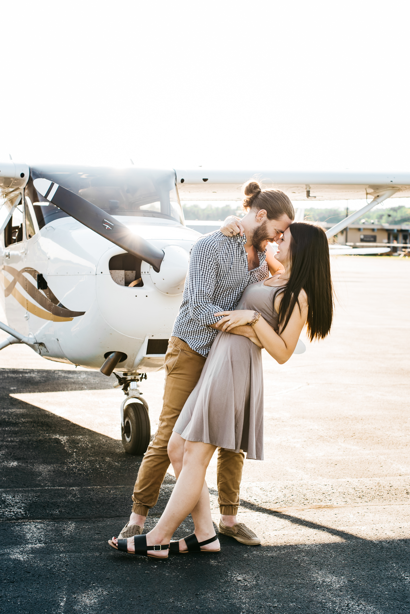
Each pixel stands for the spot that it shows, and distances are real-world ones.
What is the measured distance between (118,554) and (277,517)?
105 cm

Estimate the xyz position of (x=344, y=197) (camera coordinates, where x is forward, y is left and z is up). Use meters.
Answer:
(8.87, -2.14, 1.67)

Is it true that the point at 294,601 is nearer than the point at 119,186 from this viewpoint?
Yes

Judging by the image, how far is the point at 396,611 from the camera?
249 centimetres

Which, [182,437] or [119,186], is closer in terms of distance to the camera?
[182,437]

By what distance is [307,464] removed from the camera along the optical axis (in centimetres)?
455

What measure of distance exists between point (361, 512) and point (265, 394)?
3383 millimetres

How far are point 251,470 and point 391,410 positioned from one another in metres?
2.37

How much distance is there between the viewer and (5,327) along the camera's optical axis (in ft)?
18.7

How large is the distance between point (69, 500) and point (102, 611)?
1377mm

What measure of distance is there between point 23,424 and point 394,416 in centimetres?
374

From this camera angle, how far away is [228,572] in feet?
9.28

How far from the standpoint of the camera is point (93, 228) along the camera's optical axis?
3.89 meters

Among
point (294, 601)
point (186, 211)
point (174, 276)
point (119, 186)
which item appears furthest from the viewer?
point (186, 211)

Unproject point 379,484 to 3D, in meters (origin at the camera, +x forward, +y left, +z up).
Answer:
(4.11, -1.24, -1.26)

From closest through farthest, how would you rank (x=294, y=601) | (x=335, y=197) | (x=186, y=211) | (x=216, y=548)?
(x=294, y=601) < (x=216, y=548) < (x=335, y=197) < (x=186, y=211)

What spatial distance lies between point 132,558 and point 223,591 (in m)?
0.57

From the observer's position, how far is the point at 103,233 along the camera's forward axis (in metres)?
3.86

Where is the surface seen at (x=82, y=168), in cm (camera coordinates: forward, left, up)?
(529, 112, 127)

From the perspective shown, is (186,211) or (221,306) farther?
(186,211)

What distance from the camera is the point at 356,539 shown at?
3232mm

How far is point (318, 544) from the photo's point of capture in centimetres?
317

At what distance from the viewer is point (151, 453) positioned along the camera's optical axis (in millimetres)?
3062
